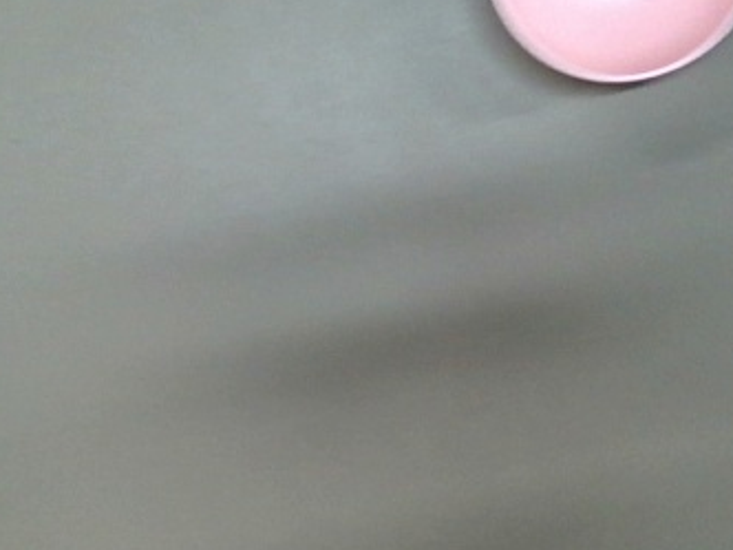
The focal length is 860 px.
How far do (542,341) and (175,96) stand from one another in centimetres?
26.4

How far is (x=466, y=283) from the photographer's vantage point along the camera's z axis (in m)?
0.516

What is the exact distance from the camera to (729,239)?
19.96 inches

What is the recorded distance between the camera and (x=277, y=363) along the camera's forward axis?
0.529 m

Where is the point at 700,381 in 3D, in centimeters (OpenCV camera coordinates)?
(19.8, 6.3, 52.1)

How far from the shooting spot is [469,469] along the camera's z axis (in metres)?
0.536

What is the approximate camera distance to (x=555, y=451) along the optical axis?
532 mm

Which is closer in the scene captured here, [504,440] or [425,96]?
[425,96]

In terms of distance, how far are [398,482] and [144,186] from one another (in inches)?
9.52

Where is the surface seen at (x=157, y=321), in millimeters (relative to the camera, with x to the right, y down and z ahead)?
(-131, 29, 527)

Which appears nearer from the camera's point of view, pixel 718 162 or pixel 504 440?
pixel 718 162

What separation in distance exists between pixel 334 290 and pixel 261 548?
0.178m

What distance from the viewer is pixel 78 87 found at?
0.504 m

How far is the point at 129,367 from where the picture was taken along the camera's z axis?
533mm

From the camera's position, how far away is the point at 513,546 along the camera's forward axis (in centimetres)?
54.3

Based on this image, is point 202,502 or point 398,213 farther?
point 202,502

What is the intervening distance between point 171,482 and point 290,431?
8.7cm

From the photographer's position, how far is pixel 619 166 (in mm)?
502

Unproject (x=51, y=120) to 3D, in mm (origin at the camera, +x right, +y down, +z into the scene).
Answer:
(-192, -94, 508)

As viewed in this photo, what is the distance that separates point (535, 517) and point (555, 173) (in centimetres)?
21.3

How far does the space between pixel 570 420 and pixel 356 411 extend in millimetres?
130
